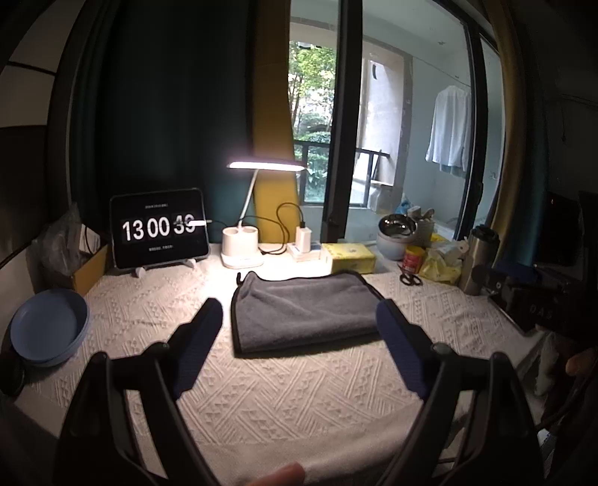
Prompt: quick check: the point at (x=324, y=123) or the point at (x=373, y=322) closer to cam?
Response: the point at (x=373, y=322)

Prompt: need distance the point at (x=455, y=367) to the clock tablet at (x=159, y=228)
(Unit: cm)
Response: 57.7 centimetres

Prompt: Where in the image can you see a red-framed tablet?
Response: This image doesn't seem to have a red-framed tablet in it.

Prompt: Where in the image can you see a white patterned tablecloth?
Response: (x=284, y=404)

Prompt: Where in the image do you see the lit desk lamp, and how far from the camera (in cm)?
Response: (x=243, y=251), 56.5 centimetres

